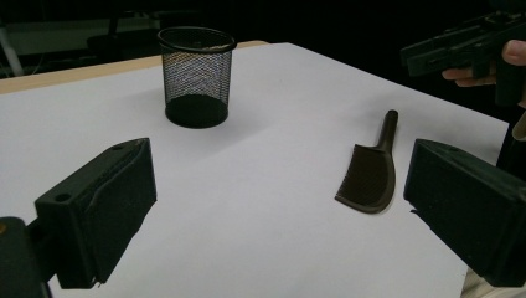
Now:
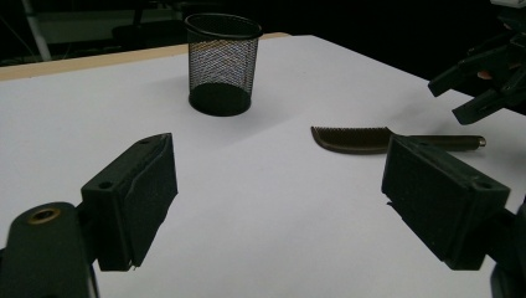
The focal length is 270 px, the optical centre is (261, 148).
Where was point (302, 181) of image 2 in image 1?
[279, 189]
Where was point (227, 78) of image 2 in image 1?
[203, 90]
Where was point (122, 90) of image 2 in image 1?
[96, 104]
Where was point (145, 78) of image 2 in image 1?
[121, 92]
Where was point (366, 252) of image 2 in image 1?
[341, 256]
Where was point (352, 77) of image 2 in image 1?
[328, 84]
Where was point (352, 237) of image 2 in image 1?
[328, 242]
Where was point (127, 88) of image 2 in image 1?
[102, 103]
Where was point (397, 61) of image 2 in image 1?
[372, 65]
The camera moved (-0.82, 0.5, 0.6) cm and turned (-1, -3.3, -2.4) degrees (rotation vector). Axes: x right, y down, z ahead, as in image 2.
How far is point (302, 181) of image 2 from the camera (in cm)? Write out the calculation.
In image 1: (279, 189)
Lens distortion: small
Corrected for the turn = (279, 189) rotated by (1, 3.3, 2.4) degrees = (293, 185)
Shift in x = 293 - 302 = -9 px, too small to triangulate
Depth ~ 26.3 cm
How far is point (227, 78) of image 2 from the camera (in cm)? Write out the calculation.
In image 1: (203, 90)
Lens distortion: small
Corrected for the turn = (203, 90) rotated by (1, 3.3, 2.4) degrees = (221, 84)
Shift in x = 221 - 227 = -6 px, too small to triangulate
Depth ~ 30.6 cm
